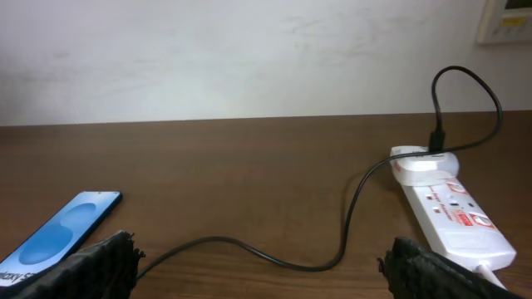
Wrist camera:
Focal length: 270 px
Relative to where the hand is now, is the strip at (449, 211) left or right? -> right
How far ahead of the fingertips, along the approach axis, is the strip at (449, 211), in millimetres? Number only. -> 169
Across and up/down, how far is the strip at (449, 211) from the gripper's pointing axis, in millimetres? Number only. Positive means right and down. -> 203, 114
